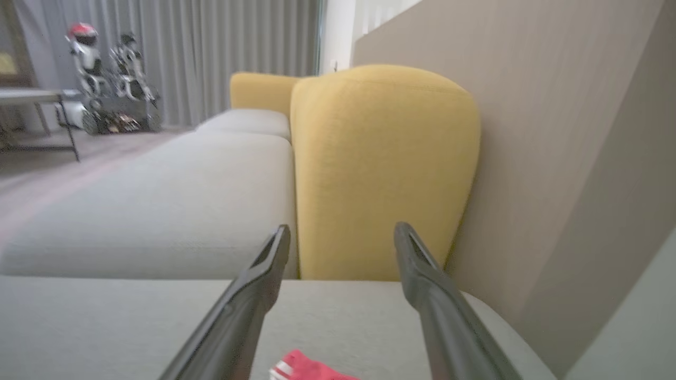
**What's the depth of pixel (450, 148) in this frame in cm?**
42.6 centimeters

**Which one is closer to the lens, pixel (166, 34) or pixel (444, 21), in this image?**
pixel (444, 21)

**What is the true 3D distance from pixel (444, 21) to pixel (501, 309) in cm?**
64.4 centimeters

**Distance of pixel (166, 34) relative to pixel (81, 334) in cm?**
373.0 centimeters

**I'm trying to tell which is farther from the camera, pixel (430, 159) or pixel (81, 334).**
pixel (430, 159)

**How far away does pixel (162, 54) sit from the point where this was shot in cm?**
290.4 centimeters

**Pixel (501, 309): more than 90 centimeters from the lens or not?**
no

